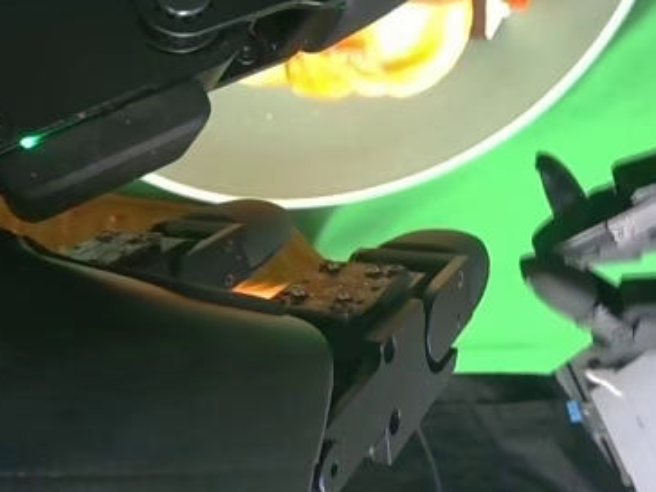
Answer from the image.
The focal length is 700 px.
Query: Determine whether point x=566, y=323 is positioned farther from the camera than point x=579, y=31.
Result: yes
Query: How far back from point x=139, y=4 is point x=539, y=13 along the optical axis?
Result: Measured from the camera, point x=539, y=13 sits behind point x=139, y=4 by 185mm.
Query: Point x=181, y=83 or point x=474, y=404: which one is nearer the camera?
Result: Of point x=181, y=83 and point x=474, y=404, the one in front from the camera's view is point x=181, y=83.
